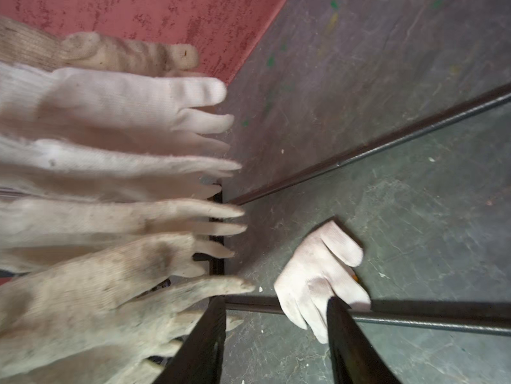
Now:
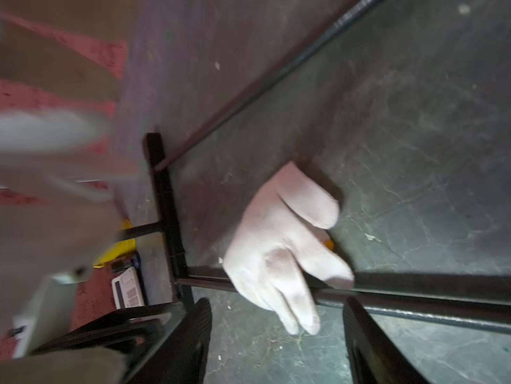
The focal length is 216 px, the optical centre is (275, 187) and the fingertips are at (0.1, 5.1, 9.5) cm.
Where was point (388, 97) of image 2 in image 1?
[394, 193]
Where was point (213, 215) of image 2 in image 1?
[260, 252]
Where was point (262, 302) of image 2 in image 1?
[300, 319]
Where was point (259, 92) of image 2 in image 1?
[313, 174]
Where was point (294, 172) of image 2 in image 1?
[334, 227]
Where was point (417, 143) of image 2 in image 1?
[410, 220]
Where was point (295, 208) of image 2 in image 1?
[334, 250]
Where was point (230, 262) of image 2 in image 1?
[281, 285]
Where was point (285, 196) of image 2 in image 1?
[327, 242]
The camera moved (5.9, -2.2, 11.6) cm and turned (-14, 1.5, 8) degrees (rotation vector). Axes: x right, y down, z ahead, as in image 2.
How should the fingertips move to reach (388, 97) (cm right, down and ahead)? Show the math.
Match in image 1: (394, 193)
Lens distortion: small, but non-square pixels can throw off triangulation
Estimated depth ~ 14.8 cm
Right of the camera ~ 7.7 cm
Down from the camera ~ -5.7 cm
Offset = (right, down, depth) - fingertips = (7.7, -5.7, 14.8) - (0.1, 5.1, 9.5) = (7.6, -10.8, 5.3) cm
If I closed now, would that point be between the fingertips? no
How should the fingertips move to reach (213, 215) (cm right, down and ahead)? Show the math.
Match in image 1: (260, 252)
Lens distortion: small
Corrected for the turn = (260, 252) rotated by (14, -1.5, -8) degrees = (260, 199)
Shift in x = 260 - 213 = 47 px
Pixels from centre = 260 - 275 = -15 px
Depth = (focal length * move right - pixels from centre * move ahead) / shift = (216 * 5.9 - (-15) * 11.6) / 47 = (1274.4 - (-174)) / 47 = 1448.4 / 47 = 30.8 cm
Right of the camera ~ -8.9 cm
Down from the camera ~ 3.7 cm
Offset = (right, down, depth) - fingertips = (-8.9, 3.7, 30.8) - (0.1, 5.1, 9.5) = (-9.0, -1.4, 21.3) cm
If I closed now, would that point be between the fingertips? no
